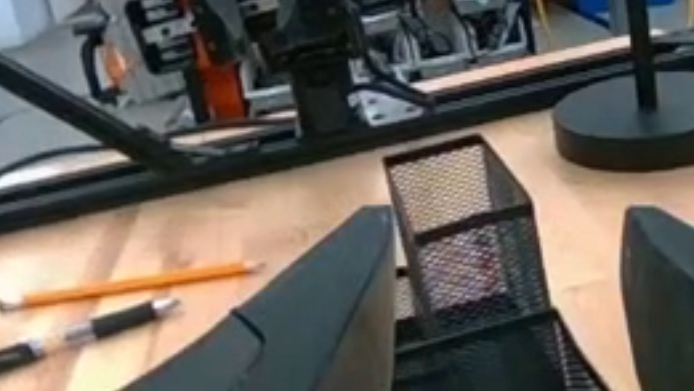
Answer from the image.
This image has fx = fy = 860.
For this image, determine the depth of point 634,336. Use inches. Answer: 3.9
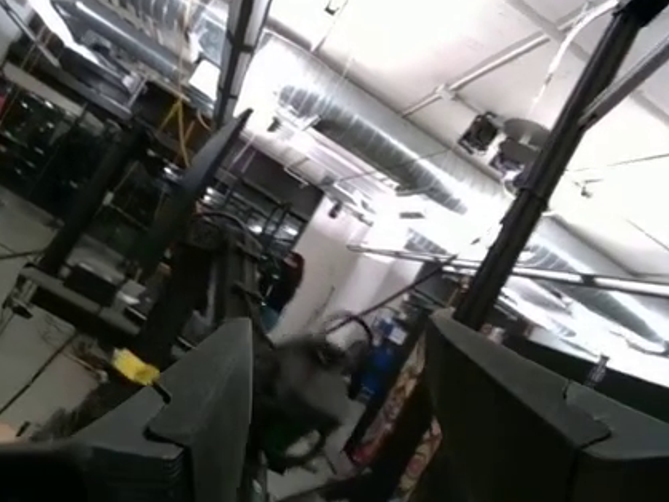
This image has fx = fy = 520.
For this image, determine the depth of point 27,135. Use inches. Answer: 203.0
